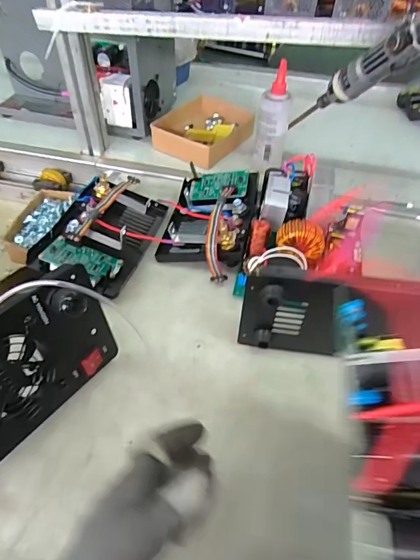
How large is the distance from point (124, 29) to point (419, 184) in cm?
55.7

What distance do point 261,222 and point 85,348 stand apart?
10.96 inches

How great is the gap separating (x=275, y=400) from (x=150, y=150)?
0.549 metres

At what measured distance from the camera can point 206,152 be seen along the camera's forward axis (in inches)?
27.33

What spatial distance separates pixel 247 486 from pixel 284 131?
54.1cm

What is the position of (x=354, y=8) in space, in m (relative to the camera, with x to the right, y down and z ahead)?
(0.427, -0.803, 1.151)

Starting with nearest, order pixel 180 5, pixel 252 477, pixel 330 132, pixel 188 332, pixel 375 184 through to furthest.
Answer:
pixel 252 477
pixel 188 332
pixel 375 184
pixel 330 132
pixel 180 5

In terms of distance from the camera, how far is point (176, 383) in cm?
43.3

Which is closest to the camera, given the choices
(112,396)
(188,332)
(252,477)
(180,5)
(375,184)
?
(252,477)

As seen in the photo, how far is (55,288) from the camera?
0.362 metres

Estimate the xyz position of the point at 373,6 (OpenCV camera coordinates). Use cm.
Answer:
(47.6, -79.6, 113.2)

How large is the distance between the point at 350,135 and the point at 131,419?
0.694 meters

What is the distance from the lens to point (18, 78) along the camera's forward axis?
2.698 ft

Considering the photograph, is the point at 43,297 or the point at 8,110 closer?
the point at 43,297

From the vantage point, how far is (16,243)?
0.627 m

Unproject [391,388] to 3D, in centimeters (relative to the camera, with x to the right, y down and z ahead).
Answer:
(10.0, 6.0, 21.5)

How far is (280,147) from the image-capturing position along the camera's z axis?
67.7 centimetres

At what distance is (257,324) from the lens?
0.429m

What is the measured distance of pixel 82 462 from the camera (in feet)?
1.230

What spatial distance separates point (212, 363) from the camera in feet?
1.473

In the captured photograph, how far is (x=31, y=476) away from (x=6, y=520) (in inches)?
1.45

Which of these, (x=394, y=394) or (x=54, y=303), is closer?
(x=394, y=394)

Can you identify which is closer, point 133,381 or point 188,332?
point 133,381
